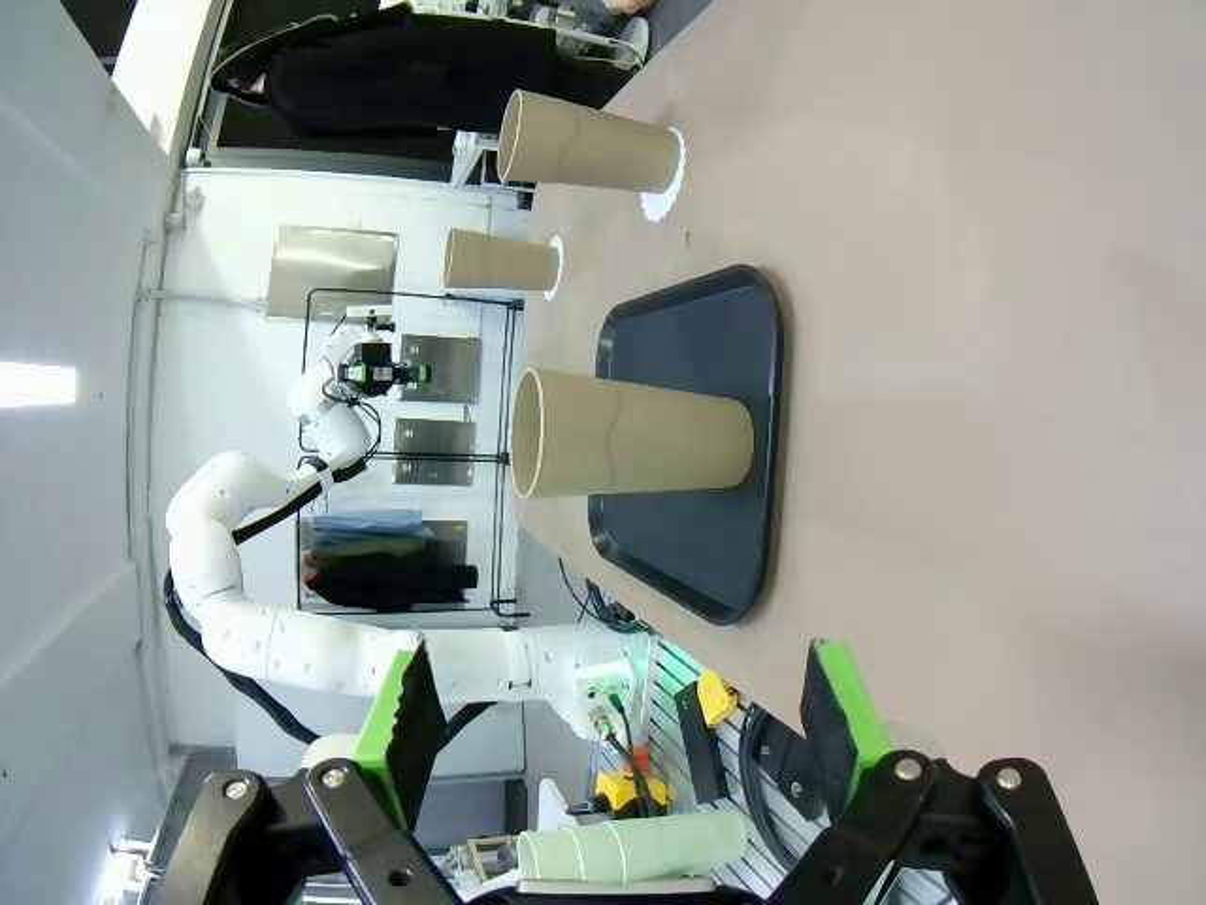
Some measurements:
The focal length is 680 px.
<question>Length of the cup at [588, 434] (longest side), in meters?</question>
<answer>0.171</answer>
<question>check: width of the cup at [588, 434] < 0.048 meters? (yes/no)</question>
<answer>No</answer>
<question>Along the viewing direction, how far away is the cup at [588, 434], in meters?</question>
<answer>0.421</answer>
